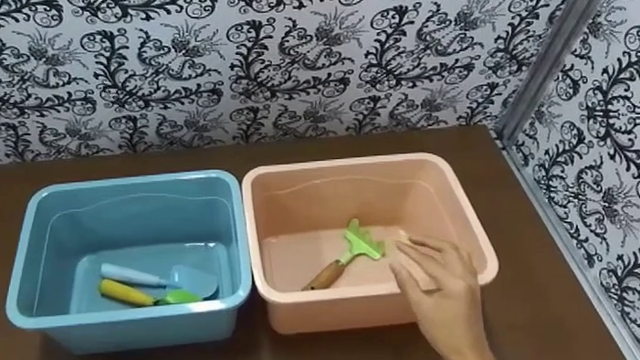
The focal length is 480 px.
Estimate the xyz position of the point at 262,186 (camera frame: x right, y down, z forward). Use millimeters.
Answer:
(-94, 11, 778)

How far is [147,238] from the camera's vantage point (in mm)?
790

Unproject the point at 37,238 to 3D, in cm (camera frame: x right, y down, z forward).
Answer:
(-41.4, 8.8, 64.5)

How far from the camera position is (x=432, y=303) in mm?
541

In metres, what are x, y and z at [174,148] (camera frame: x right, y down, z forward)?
(-0.304, -0.067, 0.970)

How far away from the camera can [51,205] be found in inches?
26.17

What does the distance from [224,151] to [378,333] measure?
46.7 cm

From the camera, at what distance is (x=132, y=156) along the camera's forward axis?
0.951 m

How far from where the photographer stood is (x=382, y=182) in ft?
2.720

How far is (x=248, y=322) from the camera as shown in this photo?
0.753 meters

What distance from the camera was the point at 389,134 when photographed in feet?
3.526

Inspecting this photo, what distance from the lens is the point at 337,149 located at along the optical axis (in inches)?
40.81

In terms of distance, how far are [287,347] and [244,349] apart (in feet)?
0.220

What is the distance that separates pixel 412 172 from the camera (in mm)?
817
